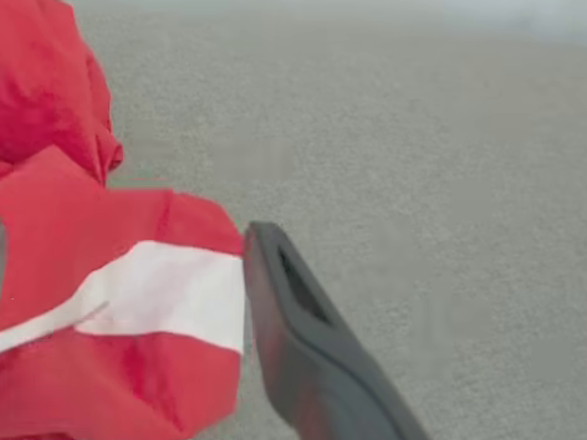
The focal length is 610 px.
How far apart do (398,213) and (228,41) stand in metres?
0.159

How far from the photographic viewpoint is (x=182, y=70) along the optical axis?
371mm

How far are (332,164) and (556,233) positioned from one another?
0.441 ft

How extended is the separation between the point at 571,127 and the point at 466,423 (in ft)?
0.841

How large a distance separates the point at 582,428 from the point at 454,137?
0.584 ft

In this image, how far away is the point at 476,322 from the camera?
333 mm

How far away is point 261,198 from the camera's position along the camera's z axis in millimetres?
327

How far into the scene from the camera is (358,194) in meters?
0.354

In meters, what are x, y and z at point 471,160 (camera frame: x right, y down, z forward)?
(0.104, -0.036, 0.407)

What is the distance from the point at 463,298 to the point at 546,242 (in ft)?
0.253

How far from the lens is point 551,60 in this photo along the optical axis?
0.531 meters

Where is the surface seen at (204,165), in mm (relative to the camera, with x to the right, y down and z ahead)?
(-48, -29, 326)

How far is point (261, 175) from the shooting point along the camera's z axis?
13.24 inches

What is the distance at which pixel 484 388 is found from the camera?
1.028 feet

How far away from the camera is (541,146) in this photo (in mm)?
443

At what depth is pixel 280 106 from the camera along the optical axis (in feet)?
1.242

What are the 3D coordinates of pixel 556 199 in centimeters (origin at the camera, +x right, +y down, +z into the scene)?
(15.2, -1.3, 41.2)
